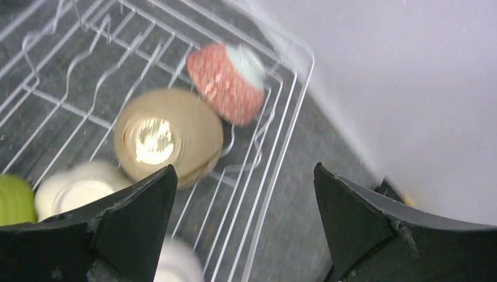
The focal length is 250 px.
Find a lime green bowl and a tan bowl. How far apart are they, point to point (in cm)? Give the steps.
Lime green bowl: at (17, 212), depth ≈ 22.6 cm
Tan bowl: at (168, 131), depth ≈ 23.5 cm
Difference across the image ≈ 15.2 cm
Depth difference = 23.5 − 22.6 = 0.9 cm
Straight-line distance = √(difference across the image² + depth difference²) = √(15.2² + 0.9²) = 15.2 cm
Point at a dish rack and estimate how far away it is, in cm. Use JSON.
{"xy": [108, 48], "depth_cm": 35.1}
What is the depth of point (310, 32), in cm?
44.0
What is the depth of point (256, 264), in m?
0.347
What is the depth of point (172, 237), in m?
0.314
